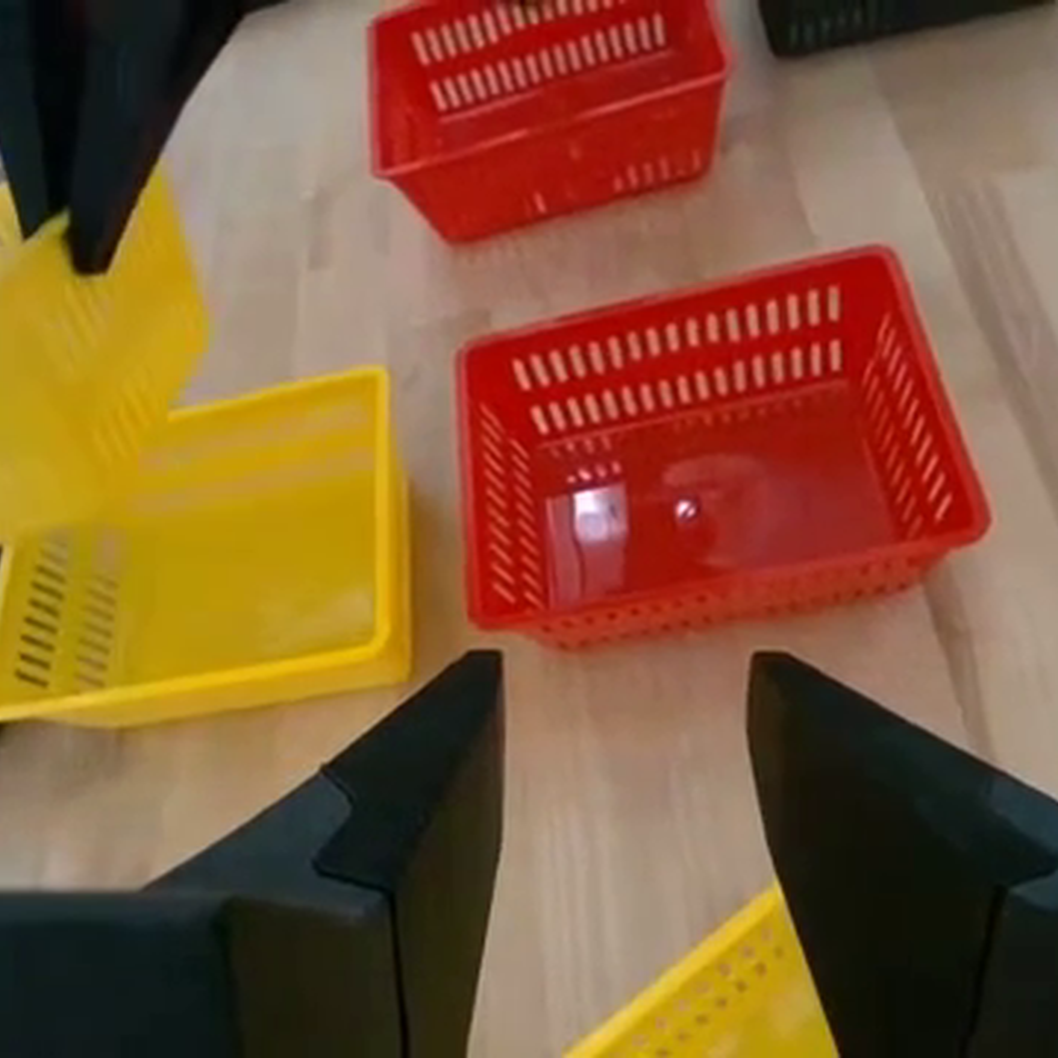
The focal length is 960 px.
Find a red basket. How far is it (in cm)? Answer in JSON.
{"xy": [718, 471], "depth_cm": 34.7}
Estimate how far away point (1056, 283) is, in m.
0.352
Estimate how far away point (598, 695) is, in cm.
32.3
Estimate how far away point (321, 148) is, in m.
0.496
